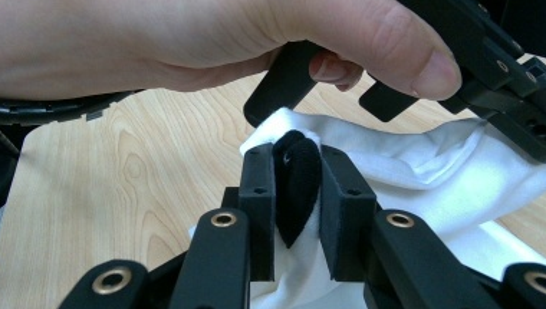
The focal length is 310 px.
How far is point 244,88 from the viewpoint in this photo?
0.424m

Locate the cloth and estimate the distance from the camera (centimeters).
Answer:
(421,165), 13.7 centimeters

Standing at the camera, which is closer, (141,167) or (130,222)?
(130,222)

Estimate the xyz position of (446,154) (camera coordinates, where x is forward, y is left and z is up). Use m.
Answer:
(0.143, -0.078, 0.000)

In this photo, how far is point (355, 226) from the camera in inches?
2.94

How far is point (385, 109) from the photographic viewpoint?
0.138m

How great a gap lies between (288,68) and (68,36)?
0.293 ft

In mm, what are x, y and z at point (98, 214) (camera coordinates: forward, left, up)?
(271, 154, -53)

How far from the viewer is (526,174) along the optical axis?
0.453 ft

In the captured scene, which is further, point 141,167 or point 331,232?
point 141,167

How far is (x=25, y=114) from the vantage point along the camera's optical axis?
119mm

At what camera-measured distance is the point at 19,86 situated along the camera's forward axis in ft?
0.370

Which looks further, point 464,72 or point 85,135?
point 85,135

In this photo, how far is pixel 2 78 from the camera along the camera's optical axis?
0.109 metres

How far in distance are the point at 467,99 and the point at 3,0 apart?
15.9 centimetres

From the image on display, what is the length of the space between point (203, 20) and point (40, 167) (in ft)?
1.155

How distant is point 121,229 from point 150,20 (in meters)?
0.208

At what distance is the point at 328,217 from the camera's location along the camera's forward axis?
0.275 ft
